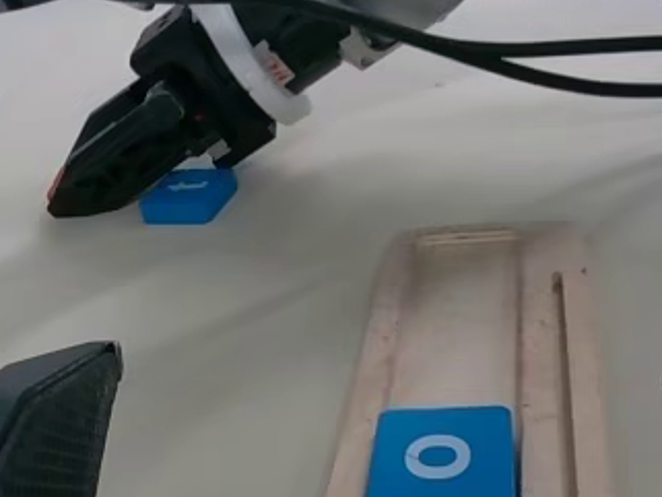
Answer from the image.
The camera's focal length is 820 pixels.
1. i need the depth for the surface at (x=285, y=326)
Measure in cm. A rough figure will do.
25cm
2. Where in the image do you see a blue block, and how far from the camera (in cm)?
(x=188, y=194), 31cm
